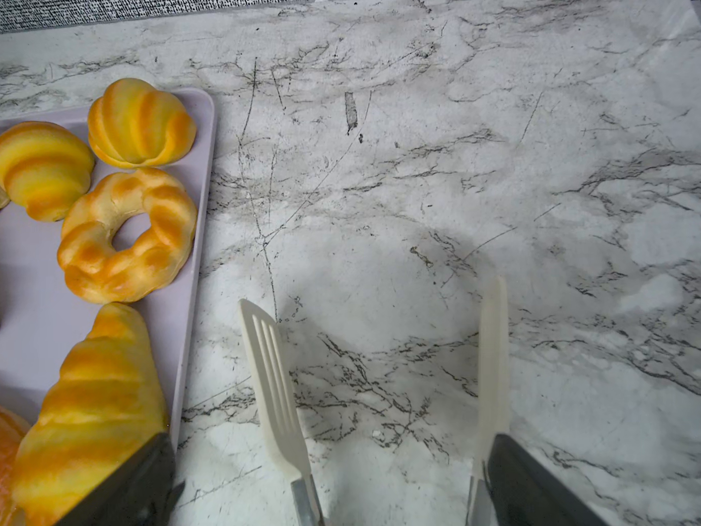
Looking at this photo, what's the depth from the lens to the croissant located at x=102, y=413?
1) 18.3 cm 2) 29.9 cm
1) 18.3 cm
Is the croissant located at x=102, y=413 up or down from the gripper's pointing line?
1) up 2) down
2) down
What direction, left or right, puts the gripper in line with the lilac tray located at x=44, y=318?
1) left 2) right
1) left
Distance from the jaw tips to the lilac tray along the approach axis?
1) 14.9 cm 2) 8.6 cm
1) 14.9 cm
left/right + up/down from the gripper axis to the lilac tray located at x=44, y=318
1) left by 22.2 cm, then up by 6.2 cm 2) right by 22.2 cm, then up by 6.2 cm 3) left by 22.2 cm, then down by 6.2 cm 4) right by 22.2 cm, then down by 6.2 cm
3) left by 22.2 cm, then down by 6.2 cm
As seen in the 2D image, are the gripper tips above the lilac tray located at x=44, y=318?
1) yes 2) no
2) no
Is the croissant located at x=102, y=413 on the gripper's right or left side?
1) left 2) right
1) left
